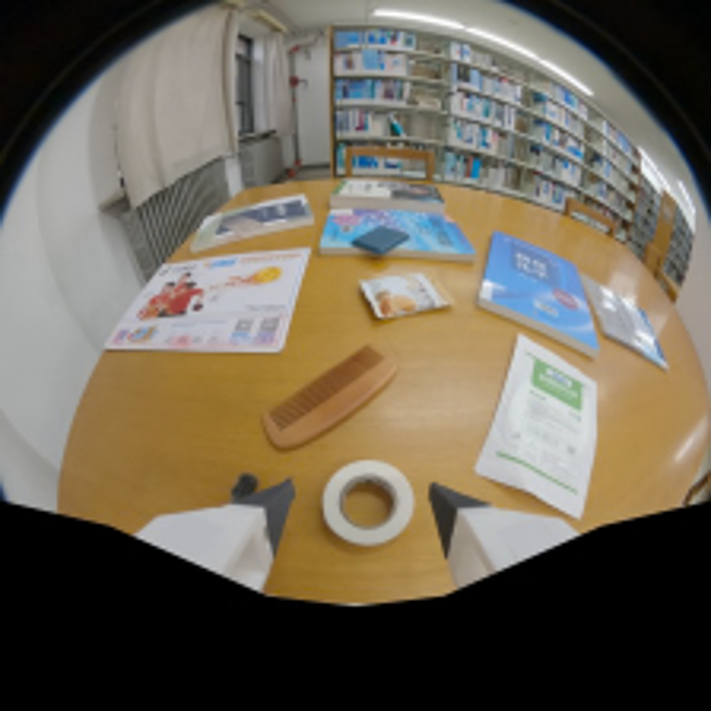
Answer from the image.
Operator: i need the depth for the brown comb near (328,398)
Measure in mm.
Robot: 246
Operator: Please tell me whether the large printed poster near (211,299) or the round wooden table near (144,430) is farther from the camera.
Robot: large printed poster
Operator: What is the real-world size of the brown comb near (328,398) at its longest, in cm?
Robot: 13.2
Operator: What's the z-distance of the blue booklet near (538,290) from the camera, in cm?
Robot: 35.3
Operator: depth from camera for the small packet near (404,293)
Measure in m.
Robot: 0.335
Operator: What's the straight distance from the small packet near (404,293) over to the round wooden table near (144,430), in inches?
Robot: 13.5
